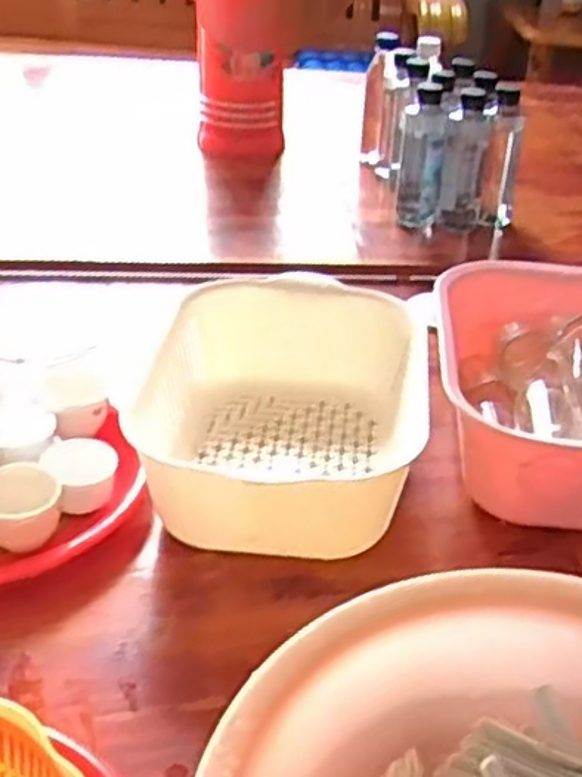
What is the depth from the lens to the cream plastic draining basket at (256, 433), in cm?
75.8
